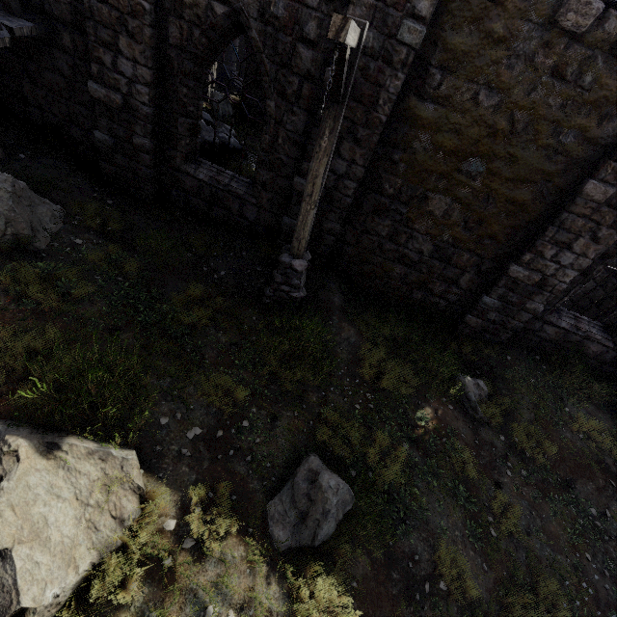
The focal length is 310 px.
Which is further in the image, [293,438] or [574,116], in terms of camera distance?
[574,116]

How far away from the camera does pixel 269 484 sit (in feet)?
14.4

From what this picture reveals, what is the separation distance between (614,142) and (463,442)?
630 cm

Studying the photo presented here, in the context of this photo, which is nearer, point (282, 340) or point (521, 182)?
point (282, 340)

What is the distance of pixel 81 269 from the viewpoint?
5.16 m

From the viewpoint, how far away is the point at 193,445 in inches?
162

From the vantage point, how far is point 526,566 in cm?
507

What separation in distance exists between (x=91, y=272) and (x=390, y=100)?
617 cm

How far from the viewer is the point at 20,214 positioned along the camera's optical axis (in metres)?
5.02

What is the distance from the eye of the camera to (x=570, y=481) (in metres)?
6.34

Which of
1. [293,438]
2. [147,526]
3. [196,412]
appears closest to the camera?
[147,526]

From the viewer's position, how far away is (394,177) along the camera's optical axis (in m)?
6.73

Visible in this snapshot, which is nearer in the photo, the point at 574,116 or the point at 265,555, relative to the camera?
the point at 265,555

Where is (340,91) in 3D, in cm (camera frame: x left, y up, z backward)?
(-44, 296, -420)

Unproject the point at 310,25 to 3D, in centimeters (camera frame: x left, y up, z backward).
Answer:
(-4, 502, -547)

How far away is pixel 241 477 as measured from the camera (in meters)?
4.20

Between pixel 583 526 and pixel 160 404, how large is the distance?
7.89 m

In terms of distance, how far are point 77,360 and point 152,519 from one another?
2.10 m

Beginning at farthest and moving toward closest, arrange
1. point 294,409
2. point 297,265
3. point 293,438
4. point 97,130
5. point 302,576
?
point 97,130, point 297,265, point 294,409, point 293,438, point 302,576

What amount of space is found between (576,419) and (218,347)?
812 cm

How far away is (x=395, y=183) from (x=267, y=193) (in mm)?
2990

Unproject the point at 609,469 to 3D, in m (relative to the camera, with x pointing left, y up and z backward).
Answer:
(-6.34, -3.40, -6.49)

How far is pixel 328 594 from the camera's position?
345 cm
